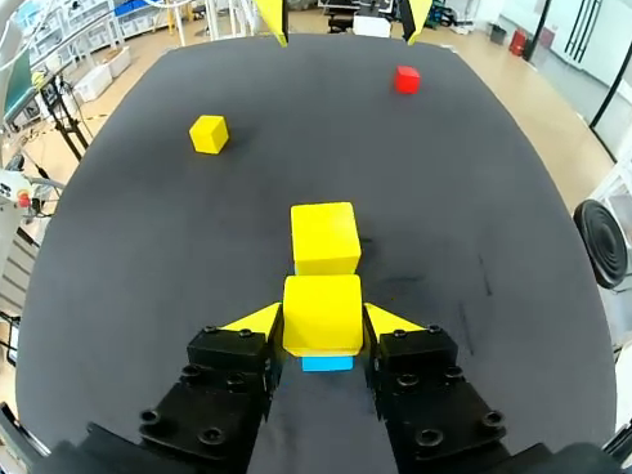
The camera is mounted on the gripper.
**Question:** Tell me the distance from the viewpoint to the yellow cube at <322, 302>. Give it in centimetres.
**Answer:** 11.2 centimetres.

**Question:** How far does the camera sit from the point at <175, 367> (centimetres)?
**Answer:** 16.9 centimetres.

**Question:** Tell me if the point at <309, 434> is nearer to the camera than 34 centimetres.
**Answer:** Yep.

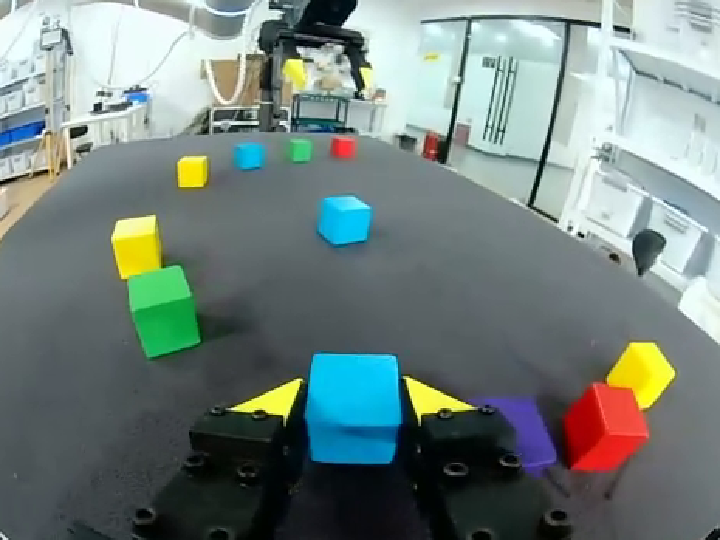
**Question:** Tell me the distance from the viewpoint to the point at <236, 140>. Give it in centimetres.
**Answer:** 57.8 centimetres.

**Question:** How far does the camera sit from the blue cube at <352, 406> (centimetres)?
**Answer:** 9.3 centimetres.

**Question:** Tell me if the point at <257, 489> is nearer to the camera than 10 centimetres.
**Answer:** Yep.

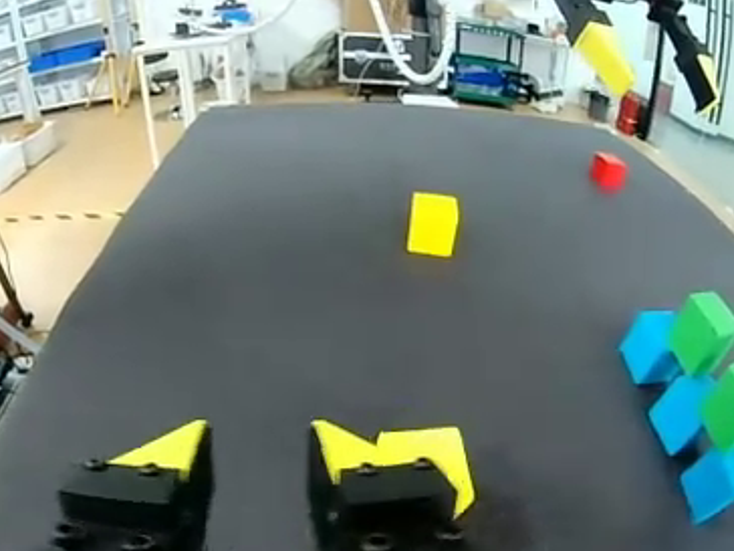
**Question:** Tell me the distance from the viewpoint to the point at <269, 142>. Give it in centimetres.
**Answer:** 43.8 centimetres.

**Question:** How far does the camera sit from the point at <396, 315> (centimetres)?
**Answer:** 23.5 centimetres.

**Question:** Tell me if the point at <503, 420> is nearer to the camera than 40 centimetres.
**Answer:** Yep.

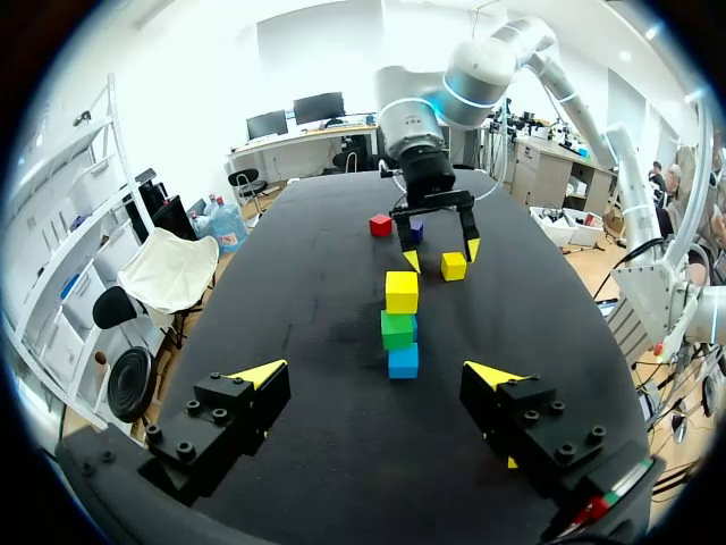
**Question:** Tell me the distance from the viewpoint to the point at <526, 338>. Give it in centimetres.
**Answer:** 26.2 centimetres.

**Question:** How far does the camera sit from the point at <239, 166> (centimetres)?
**Answer:** 263.1 centimetres.

**Question:** Tell me if the point at <342, 298> is nearer to the camera than 14 centimetres.
**Answer:** Nope.

